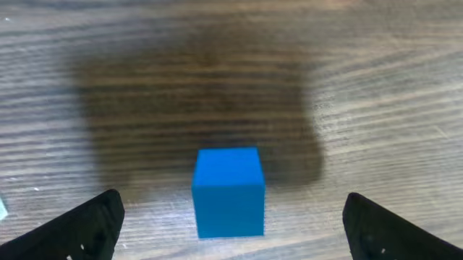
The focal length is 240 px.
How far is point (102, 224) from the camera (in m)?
0.081
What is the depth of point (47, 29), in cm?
8.4
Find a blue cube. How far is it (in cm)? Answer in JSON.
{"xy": [228, 181], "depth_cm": 8.3}
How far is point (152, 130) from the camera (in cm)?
10.1
